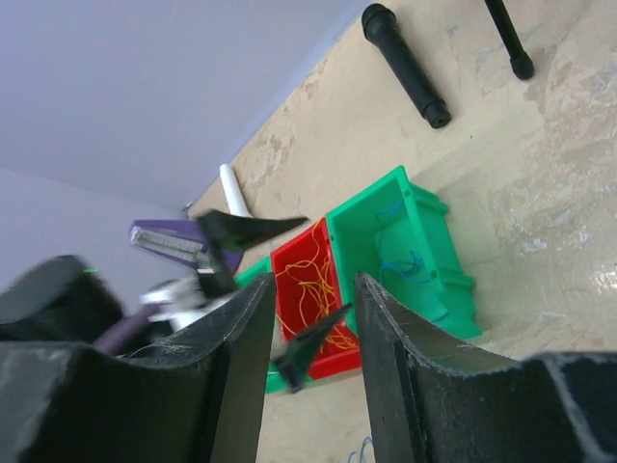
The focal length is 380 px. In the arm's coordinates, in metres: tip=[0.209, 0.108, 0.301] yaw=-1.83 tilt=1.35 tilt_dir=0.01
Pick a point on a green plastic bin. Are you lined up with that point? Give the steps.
Green plastic bin: at (388, 231)
Going straight down, the gripper lands at: (569, 331)
Error right in the image ≈ -0.176 m
Error up in the image ≈ 0.138 m
Image right, in the arm's axes = (cos(yaw), sin(yaw)) = (cos(-1.83), sin(-1.83)) = (-0.256, -0.967)
Image up, in the arm's axes = (-sin(yaw), cos(yaw)) = (0.967, -0.256)
Move = error right × image right + error up × image up = -0.176 × (-0.256, -0.967) + 0.138 × (0.967, -0.256) = (0.179, 0.135) m
Goal = tip + move = (0.209, 0.108) + (0.179, 0.135) = (0.388, 0.243) m
Distance to move = √(0.179² + 0.135²) = 0.224 m
Lined up (within 0.02 m)? 0.224 ≥ 0.02, so no
